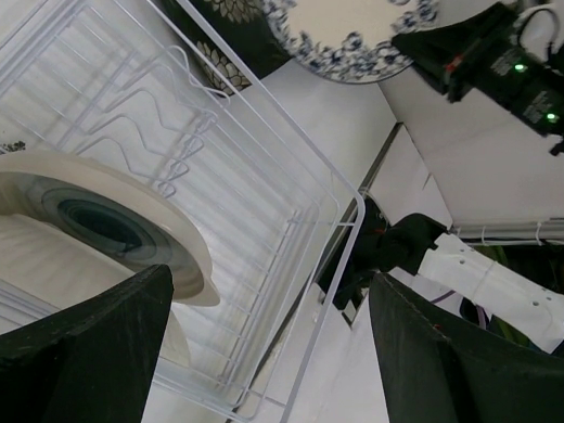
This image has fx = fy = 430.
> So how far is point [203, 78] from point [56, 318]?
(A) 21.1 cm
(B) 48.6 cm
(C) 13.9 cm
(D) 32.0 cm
B
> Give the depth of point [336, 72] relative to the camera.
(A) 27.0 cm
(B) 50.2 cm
B
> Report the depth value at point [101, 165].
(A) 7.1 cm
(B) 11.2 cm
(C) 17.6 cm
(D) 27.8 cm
D
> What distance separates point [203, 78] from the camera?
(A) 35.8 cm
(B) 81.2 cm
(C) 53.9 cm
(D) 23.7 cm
C
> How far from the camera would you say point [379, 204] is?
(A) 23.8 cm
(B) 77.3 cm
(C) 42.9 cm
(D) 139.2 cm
B
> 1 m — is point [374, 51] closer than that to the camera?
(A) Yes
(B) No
A
